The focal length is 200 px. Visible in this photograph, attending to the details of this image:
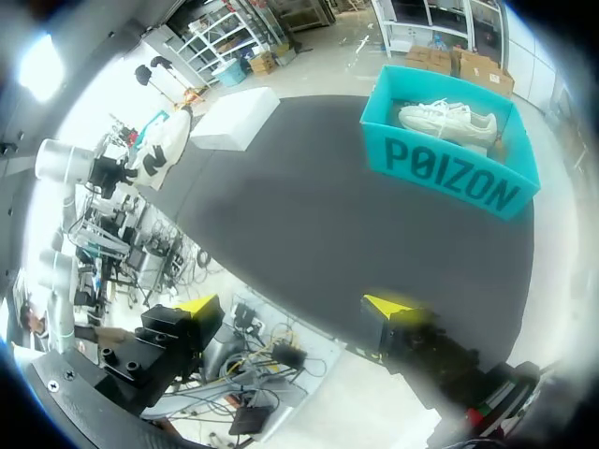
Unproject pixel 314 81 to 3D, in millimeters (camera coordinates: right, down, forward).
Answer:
(276, -1859, 2024)

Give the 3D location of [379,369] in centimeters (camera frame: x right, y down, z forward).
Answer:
(49.1, 81.6, 82.7)

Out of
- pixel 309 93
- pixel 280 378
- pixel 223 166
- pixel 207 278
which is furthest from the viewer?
pixel 309 93

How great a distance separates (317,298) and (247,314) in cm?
90.2

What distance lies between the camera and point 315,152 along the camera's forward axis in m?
0.546

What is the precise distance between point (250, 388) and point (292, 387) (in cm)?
23.1

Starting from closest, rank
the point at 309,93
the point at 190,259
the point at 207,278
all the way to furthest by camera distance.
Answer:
the point at 207,278
the point at 190,259
the point at 309,93

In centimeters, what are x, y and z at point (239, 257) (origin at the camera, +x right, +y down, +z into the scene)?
(-15.2, 8.6, 53.4)

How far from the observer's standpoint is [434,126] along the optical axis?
0.346 metres

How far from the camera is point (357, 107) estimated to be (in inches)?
21.60

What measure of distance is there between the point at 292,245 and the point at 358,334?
10.16 inches

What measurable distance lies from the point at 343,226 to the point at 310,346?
2.780 feet

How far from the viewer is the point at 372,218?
41.5 centimetres

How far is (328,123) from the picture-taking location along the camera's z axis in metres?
0.571

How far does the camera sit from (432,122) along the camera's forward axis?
342mm

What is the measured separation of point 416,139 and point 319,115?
0.415 meters

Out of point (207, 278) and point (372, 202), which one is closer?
point (372, 202)

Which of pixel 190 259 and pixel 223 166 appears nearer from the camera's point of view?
pixel 223 166

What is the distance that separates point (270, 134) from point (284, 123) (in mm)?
68

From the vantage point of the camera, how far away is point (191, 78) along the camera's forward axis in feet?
11.393

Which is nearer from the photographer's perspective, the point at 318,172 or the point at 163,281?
the point at 318,172

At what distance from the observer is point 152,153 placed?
0.387 metres

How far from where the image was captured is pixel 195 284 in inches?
63.84
